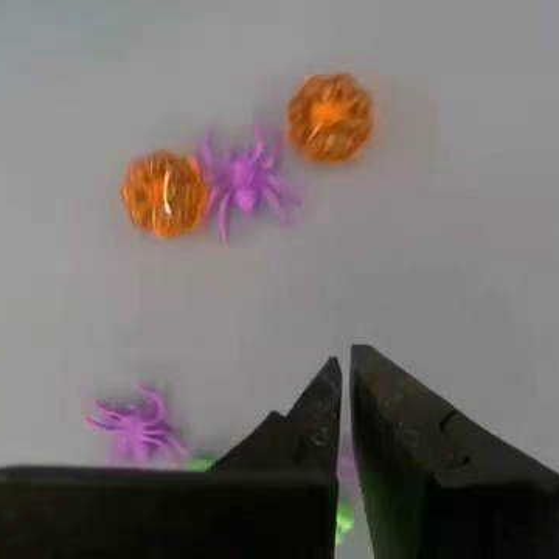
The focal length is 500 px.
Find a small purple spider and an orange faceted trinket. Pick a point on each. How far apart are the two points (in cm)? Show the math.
Small purple spider: at (243, 176), depth ≈ 14.1 cm
Orange faceted trinket: at (329, 111), depth ≈ 13.4 cm
Offset in the image plane ≈ 2.9 cm
Depth offset = 14.1 − 13.4 = 0.7 cm
Total distance = √(offset in the image plane² + depth offset²) = √(2.9² + 0.7²) = 3.0 cm
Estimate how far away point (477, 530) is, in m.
0.05
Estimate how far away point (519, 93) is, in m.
0.14
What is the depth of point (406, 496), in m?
0.07
